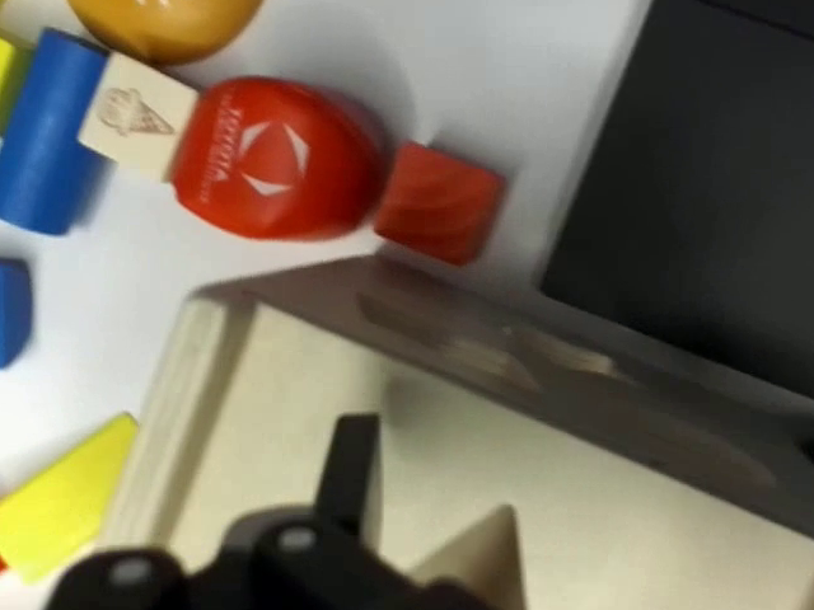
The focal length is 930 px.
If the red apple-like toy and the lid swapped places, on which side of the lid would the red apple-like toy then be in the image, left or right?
right
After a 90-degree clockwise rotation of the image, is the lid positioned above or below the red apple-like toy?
below
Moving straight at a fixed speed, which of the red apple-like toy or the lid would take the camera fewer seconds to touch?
the lid
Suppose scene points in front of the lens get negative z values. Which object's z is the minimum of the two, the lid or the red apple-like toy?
the red apple-like toy
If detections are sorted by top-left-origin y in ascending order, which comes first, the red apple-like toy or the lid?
the red apple-like toy
